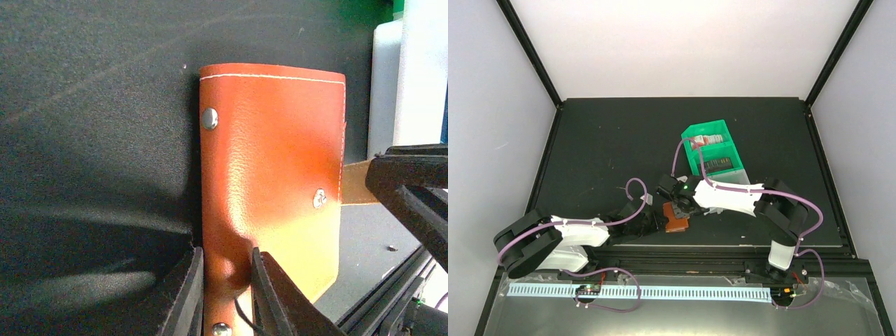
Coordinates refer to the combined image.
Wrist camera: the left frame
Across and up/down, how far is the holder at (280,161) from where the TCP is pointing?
right by 1.9 cm / up by 3.2 cm

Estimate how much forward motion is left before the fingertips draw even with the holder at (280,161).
1.8 cm

